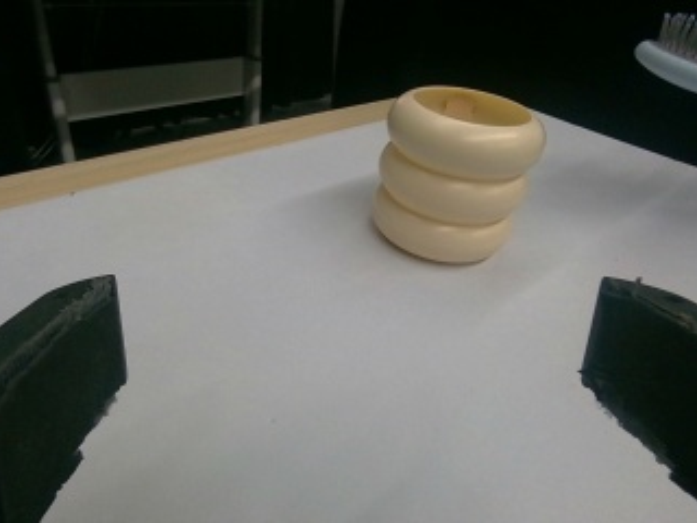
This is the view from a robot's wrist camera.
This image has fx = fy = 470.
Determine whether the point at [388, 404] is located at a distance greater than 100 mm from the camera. yes
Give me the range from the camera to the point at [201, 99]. 1749 mm
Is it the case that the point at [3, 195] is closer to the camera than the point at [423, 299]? no
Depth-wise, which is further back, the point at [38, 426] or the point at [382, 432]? the point at [382, 432]
